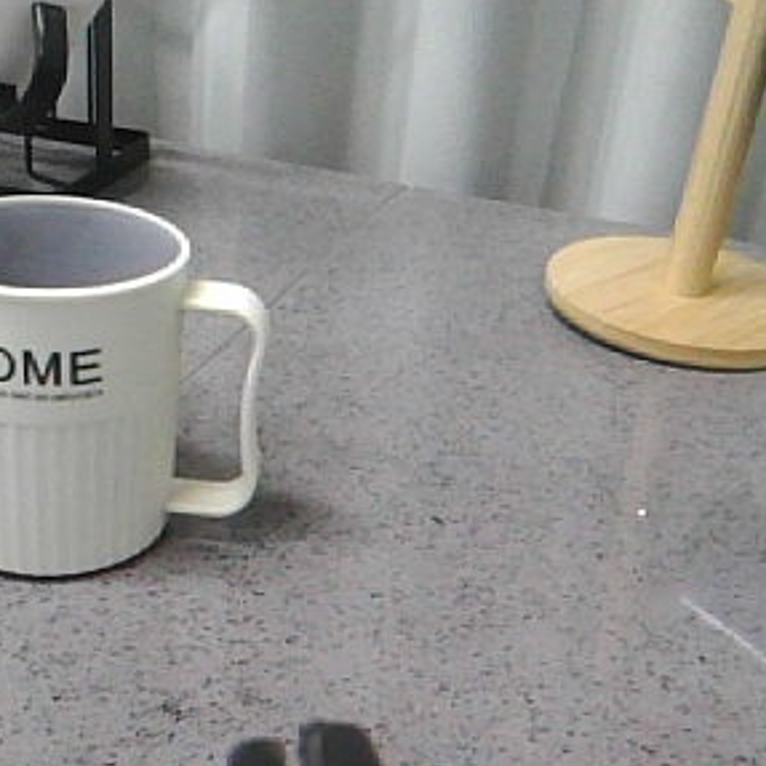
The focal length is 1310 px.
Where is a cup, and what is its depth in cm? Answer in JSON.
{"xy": [52, 300], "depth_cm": 35.1}
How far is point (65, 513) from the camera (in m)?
0.390
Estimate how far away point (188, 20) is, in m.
0.826
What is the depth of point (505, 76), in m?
0.766
